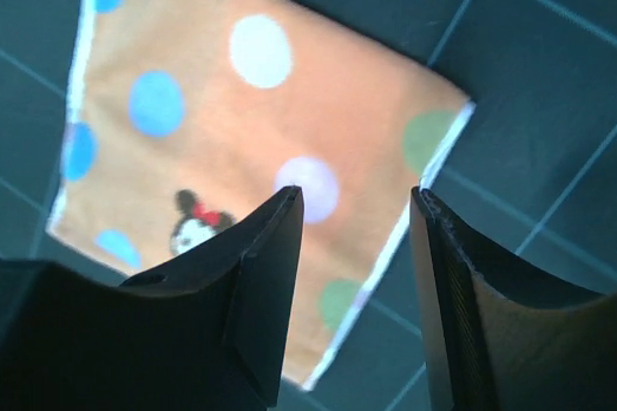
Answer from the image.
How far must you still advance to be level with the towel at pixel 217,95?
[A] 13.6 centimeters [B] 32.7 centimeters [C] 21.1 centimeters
A
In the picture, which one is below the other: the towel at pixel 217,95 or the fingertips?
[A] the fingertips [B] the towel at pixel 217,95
A
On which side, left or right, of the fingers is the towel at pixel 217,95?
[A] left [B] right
A
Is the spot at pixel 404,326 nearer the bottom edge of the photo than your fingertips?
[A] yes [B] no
A
